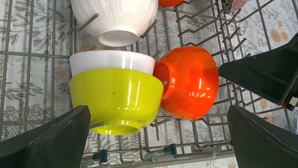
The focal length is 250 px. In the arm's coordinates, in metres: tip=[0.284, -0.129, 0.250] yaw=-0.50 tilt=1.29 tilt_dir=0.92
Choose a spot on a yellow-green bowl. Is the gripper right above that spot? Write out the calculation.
Yellow-green bowl: at (116, 99)
Spot straight below the gripper: (81, 145)
Error right in the picture ≈ 0.005 m
Error up in the picture ≈ 0.034 m
Picture right, in the arm's axes = (cos(yaw), sin(yaw)) = (cos(-0.50), sin(-0.50)) = (0.878, -0.479)
Picture up, in the arm's axes = (-sin(yaw), cos(yaw)) = (0.479, 0.878)
Move = error right × picture right + error up × picture up = 0.005 × (0.878, -0.479) + 0.034 × (0.479, 0.878) = (0.021, 0.027) m
Goal = tip + move = (0.284, -0.129) + (0.021, 0.027) = (0.305, -0.102) m
Length of the move = √(0.021² + 0.027²) = 0.034 m
Lined up (within 0.02 m)? 0.034 ≥ 0.02, so no
